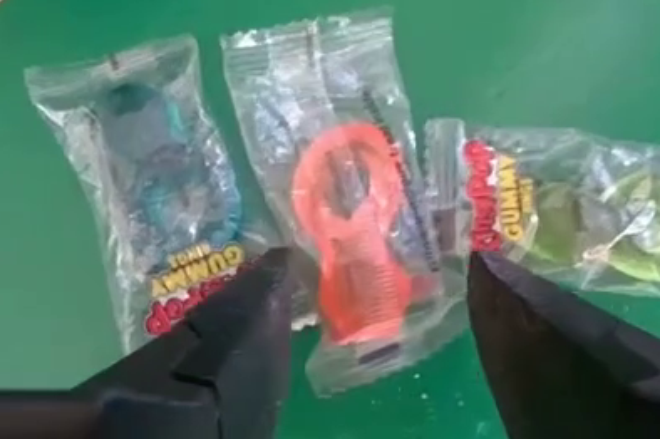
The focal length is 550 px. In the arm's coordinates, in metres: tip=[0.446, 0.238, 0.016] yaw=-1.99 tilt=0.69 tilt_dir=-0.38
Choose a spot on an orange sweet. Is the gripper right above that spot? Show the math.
Orange sweet: pixel (354, 216)
Going straight down, the gripper lands at: (396, 284)
Error right in the picture ≈ -0.009 m
Error up in the picture ≈ 0.015 m
Picture right, in the arm's axes = (cos(yaw), sin(yaw)) = (cos(-1.99), sin(-1.99)) = (-0.407, -0.913)
Picture up, in the arm's axes = (-sin(yaw), cos(yaw)) = (0.913, -0.407)
Move = error right × picture right + error up × picture up = -0.009 × (-0.407, -0.913) + 0.015 × (0.913, -0.407) = (0.017, 0.002) m
New position = tip + move = (0.446, 0.238) + (0.017, 0.002) = (0.463, 0.240) m
Length of the move = √(0.017² + 0.002²) = 0.017 m
Lined up (within 0.02 m)? 0.017 < 0.02, so yes
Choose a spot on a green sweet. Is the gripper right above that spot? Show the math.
Green sweet: pixel (613, 216)
Going straight down, the gripper lands at: (396, 284)
Error right in the picture ≈ 0.049 m
Error up in the picture ≈ 0.016 m
Picture right, in the arm's axes = (cos(yaw), sin(yaw)) = (cos(-1.99), sin(-1.99)) = (-0.407, -0.913)
Picture up, in the arm's axes = (-sin(yaw), cos(yaw)) = (0.913, -0.407)
Move = error right × picture right + error up × picture up = 0.049 × (-0.407, -0.913) + 0.016 × (0.913, -0.407) = (-0.005, -0.051) m
New position = tip + move = (0.446, 0.238) + (-0.005, -0.051) = (0.441, 0.187) m
Length of the move = √((-0.005)² + (-0.051)²) = 0.051 m
Lined up (within 0.02 m)? 0.051 ≥ 0.02, so no
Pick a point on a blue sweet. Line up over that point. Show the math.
Blue sweet: pixel (163, 200)
Going straight down, the gripper lands at: (396, 284)
Error right in the picture ≈ -0.051 m
Error up in the picture ≈ 0.018 m
Picture right, in the arm's axes = (cos(yaw), sin(yaw)) = (cos(-1.99), sin(-1.99)) = (-0.407, -0.913)
Picture up, in the arm's axes = (-sin(yaw), cos(yaw)) = (0.913, -0.407)
Move = error right × picture right + error up × picture up = -0.051 × (-0.407, -0.913) + 0.018 × (0.913, -0.407) = (0.037, 0.039) m
New position = tip + move = (0.446, 0.238) + (0.037, 0.039) = (0.483, 0.277) m
Length of the move = √(0.037² + 0.039²) = 0.054 m
Lined up already (within 0.02 m)? 0.054 ≥ 0.02, so no
